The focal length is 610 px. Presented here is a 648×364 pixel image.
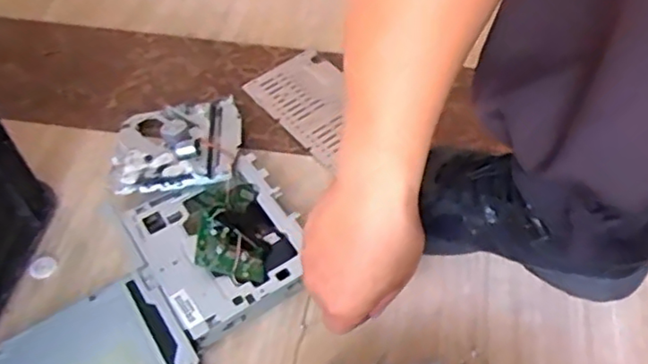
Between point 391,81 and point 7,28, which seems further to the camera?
point 7,28

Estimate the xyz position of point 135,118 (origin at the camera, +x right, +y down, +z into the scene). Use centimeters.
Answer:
(-18.8, -6.3, 62.8)

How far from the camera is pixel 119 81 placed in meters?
0.679

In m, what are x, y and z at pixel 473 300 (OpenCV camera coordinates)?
(0.124, 0.099, 0.502)

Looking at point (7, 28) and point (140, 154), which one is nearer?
point (140, 154)

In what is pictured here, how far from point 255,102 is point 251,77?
0.041m

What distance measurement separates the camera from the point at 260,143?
2.027 ft

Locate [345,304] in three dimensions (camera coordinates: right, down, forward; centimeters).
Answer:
(1.4, 8.0, 40.0)

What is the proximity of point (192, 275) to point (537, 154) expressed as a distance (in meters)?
0.284

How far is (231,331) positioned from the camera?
488mm

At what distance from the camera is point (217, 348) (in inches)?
19.09

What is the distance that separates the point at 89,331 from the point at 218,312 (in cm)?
11.0

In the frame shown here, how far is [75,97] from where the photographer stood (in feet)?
2.191

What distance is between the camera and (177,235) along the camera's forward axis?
1.696ft

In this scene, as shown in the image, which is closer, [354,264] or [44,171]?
[354,264]

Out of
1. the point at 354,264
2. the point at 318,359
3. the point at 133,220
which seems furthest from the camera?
the point at 133,220

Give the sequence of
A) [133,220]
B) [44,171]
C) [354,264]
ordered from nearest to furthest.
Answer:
1. [354,264]
2. [133,220]
3. [44,171]

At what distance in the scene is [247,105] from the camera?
2.123ft

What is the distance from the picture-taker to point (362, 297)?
39.5cm

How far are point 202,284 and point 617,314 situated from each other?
13.31 inches

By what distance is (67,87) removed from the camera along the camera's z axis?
67.4 cm

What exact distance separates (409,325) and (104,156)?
335 millimetres

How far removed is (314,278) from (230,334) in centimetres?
11.9
